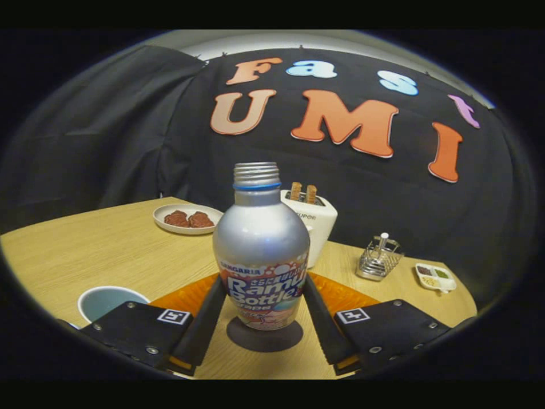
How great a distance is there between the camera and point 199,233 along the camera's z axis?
1.391 feet

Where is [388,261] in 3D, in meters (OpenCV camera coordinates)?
(0.271, 0.145, 0.356)

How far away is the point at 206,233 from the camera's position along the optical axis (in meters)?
0.44

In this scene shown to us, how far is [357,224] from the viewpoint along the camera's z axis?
2.090 ft

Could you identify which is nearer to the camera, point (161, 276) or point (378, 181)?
point (161, 276)

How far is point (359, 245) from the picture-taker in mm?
648

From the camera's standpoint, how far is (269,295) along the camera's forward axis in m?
0.11

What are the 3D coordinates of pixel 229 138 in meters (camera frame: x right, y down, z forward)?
(-0.175, -0.319, 0.728)

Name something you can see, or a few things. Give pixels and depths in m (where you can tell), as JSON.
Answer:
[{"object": "silver aluminium bottle", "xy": [261, 250], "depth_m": 0.099}, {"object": "wire rack", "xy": [378, 258]}, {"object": "white plate", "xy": [187, 218], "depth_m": 0.499}, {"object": "dark round coaster", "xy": [263, 337], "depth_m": 0.177}, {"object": "pale blue cup", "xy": [108, 301]}, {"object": "wooden table", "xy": [117, 250], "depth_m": 0.285}]

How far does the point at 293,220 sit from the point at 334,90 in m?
0.70

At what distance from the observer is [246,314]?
0.12 metres

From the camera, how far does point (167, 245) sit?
354 millimetres

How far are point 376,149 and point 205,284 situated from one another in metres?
0.67

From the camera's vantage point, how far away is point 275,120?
0.65 m

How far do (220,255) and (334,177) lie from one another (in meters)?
0.60

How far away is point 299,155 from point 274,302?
0.62 meters

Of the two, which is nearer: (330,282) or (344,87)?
(330,282)

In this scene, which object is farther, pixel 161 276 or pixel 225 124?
pixel 225 124
